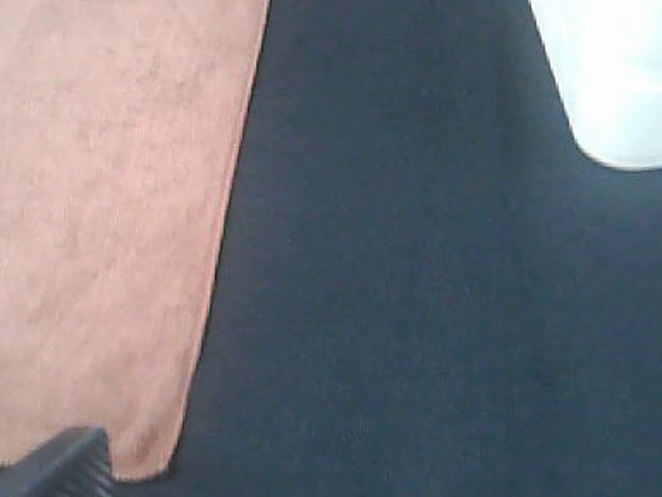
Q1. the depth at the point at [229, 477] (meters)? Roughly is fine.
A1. about 0.37m

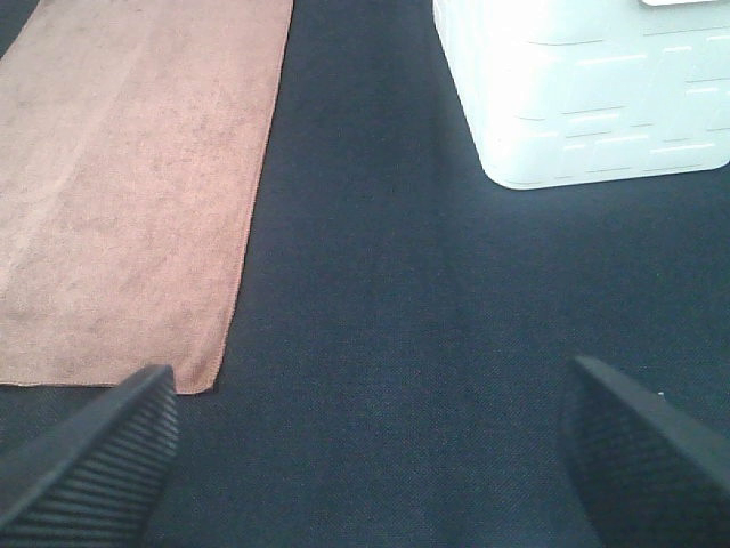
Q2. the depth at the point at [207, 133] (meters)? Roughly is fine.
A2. about 0.53m

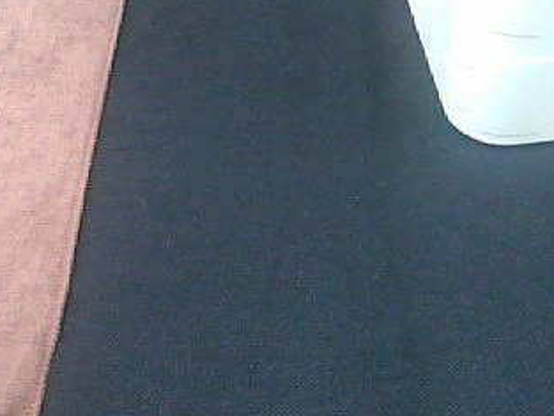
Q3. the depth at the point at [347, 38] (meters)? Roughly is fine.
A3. about 0.53m

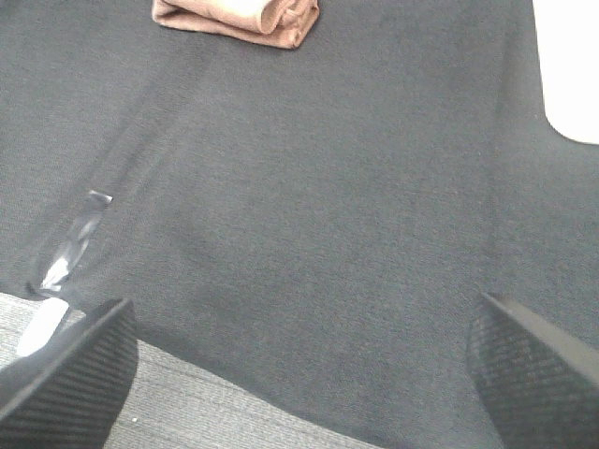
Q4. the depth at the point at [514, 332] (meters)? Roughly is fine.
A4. about 0.10m

